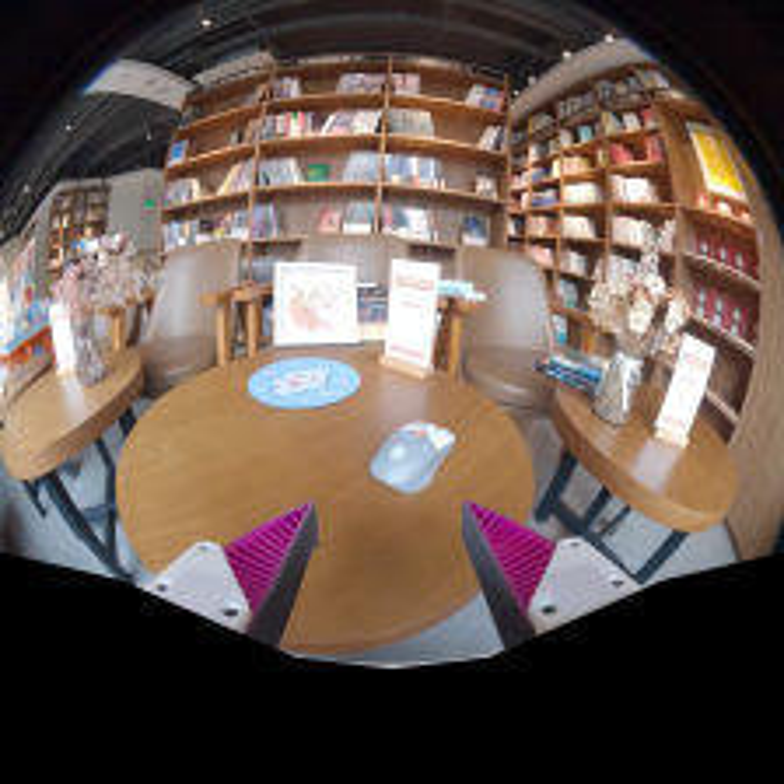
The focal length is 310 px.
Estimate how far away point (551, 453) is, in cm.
132.0
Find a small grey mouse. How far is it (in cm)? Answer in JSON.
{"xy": [411, 456], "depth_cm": 31.9}
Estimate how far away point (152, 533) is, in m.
0.203
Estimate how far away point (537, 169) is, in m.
2.720
